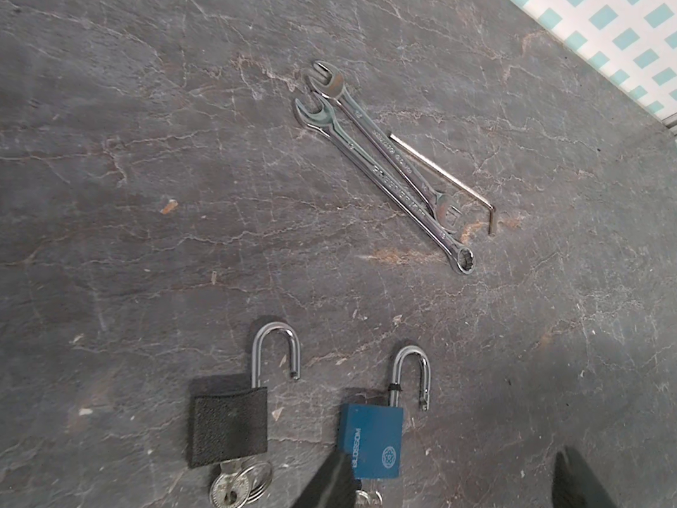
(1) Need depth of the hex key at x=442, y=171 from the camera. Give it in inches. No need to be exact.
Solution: The camera is 13 in from the hex key at x=442, y=171.
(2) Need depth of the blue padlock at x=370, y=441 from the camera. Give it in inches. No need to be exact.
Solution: The camera is 9 in from the blue padlock at x=370, y=441.
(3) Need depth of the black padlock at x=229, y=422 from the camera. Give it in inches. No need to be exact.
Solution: The camera is 8 in from the black padlock at x=229, y=422.
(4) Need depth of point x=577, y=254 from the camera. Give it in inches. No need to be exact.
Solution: The camera is 16 in from point x=577, y=254.
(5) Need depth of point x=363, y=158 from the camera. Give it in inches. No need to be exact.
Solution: The camera is 12 in from point x=363, y=158.
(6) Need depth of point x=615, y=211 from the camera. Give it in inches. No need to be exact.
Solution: The camera is 18 in from point x=615, y=211.
